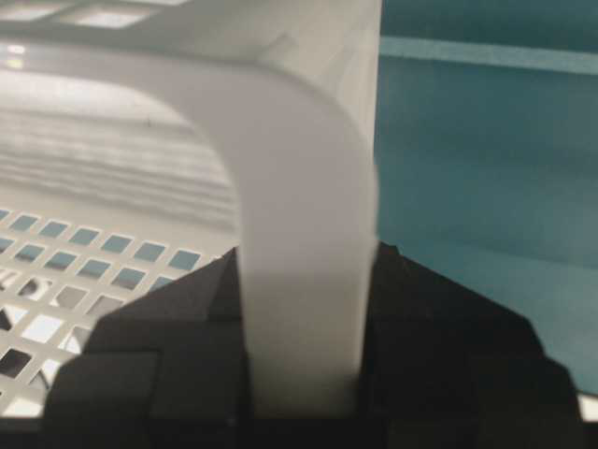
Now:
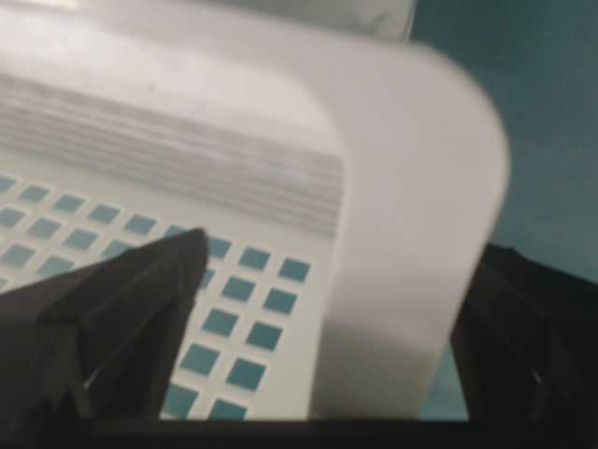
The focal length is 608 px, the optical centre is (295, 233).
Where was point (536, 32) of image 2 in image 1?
out of view
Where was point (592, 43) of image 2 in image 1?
out of view
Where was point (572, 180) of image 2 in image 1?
out of view
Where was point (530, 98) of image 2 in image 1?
out of view
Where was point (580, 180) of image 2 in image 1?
out of view
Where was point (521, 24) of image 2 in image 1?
out of view
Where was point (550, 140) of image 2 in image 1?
out of view
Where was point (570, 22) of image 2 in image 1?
out of view
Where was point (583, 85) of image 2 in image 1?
out of view
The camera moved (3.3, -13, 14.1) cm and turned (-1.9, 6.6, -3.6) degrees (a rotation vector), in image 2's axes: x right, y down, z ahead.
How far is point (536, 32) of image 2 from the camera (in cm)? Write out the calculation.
Match in image 1: out of view, so can't triangulate
Depth ≈ 16.4 cm
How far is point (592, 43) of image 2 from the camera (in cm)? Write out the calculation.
Match in image 1: out of view, so can't triangulate
Depth ≈ 16.1 cm
